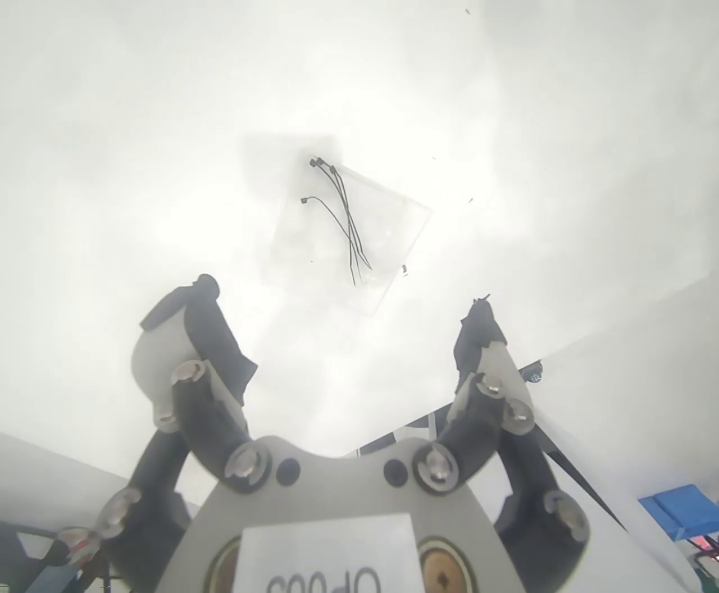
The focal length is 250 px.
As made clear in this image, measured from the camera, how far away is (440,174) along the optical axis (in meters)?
0.20

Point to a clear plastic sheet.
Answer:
(393, 223)

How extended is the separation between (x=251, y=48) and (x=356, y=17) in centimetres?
6.6

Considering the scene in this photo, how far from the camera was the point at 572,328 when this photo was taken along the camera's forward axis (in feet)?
0.94

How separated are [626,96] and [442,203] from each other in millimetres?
143

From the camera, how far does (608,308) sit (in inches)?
10.85

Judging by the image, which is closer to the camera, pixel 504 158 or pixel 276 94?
pixel 276 94

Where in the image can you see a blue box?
(678, 508)

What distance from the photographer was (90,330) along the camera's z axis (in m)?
0.24

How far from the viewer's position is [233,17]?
0.15 meters

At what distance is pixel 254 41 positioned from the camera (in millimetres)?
152

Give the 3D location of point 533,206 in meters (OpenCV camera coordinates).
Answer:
(0.161, -0.075, 0.215)

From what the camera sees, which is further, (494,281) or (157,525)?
(494,281)

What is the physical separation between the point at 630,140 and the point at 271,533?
0.33 meters

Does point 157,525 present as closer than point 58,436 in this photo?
Yes

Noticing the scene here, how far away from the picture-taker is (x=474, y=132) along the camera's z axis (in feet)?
0.60

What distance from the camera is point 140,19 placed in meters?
0.14

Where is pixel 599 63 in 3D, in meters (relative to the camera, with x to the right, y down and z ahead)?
(0.173, -0.158, 0.171)

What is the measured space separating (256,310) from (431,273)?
0.17 m
